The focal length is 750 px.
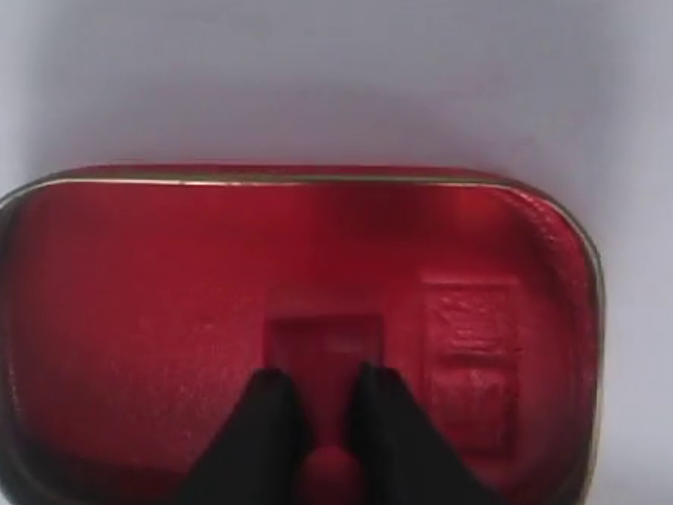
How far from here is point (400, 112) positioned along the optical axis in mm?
169

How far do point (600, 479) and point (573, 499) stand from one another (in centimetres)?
1.9

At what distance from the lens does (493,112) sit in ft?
0.55

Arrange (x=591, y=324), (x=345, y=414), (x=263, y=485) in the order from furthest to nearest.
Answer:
(x=591, y=324), (x=345, y=414), (x=263, y=485)

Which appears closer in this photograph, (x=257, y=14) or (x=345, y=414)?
(x=345, y=414)

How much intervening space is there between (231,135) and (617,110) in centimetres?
8.6

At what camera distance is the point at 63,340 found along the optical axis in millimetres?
173

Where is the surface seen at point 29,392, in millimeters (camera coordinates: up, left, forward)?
(-33, 72, 176)

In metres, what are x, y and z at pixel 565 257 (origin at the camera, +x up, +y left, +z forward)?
(-0.001, -0.048, 0.161)

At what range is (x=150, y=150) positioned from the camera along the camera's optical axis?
6.86 inches

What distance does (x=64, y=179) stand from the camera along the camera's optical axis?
0.17 m

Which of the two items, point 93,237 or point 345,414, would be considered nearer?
point 345,414

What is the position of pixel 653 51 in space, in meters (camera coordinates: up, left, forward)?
(0.043, -0.068, 0.163)

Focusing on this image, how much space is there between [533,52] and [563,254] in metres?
0.04

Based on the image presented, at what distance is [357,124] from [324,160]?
0.45 inches

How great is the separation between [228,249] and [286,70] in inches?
1.67

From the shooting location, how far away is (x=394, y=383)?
0.11 meters

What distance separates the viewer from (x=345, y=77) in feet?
0.55

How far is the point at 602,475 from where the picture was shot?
18.5 cm

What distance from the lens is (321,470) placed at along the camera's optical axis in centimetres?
10.2

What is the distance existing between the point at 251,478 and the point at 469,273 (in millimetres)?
90

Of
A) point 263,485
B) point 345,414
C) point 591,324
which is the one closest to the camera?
point 263,485
